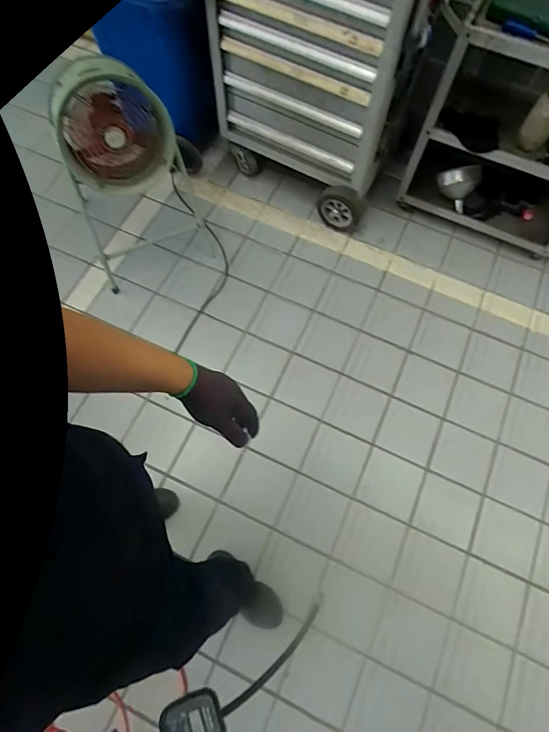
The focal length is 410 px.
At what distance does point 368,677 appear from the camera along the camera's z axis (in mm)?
1224

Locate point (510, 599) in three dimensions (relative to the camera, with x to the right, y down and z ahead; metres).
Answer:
(0.757, 0.749, 1.330)

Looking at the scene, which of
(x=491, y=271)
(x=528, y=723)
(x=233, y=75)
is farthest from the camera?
(x=491, y=271)

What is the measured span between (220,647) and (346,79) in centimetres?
183.1

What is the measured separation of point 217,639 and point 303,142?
68.96 inches

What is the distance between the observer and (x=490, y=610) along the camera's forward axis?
1343 millimetres

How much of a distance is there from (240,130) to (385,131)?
587 mm

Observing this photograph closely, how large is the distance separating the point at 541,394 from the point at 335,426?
0.80 metres

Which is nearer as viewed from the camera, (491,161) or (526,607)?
(526,607)

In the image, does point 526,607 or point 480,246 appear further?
point 480,246

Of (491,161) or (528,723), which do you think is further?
(491,161)

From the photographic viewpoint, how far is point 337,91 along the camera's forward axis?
1.38m

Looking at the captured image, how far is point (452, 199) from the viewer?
1759mm

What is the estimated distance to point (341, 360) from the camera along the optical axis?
1597 mm

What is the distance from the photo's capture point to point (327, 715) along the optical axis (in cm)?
118.3

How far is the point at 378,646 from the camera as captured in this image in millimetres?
1259

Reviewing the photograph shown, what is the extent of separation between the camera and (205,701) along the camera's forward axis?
0.63 metres

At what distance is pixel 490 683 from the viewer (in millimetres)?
1236

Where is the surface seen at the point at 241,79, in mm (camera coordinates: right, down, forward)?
(-121, -1043, 1512)

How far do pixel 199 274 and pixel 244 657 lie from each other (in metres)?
1.36

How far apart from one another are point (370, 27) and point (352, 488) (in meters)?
1.38

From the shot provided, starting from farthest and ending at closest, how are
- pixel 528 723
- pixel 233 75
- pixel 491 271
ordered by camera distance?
pixel 491 271
pixel 233 75
pixel 528 723

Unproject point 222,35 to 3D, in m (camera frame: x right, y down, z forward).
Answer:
(-0.179, -1.132, 1.422)
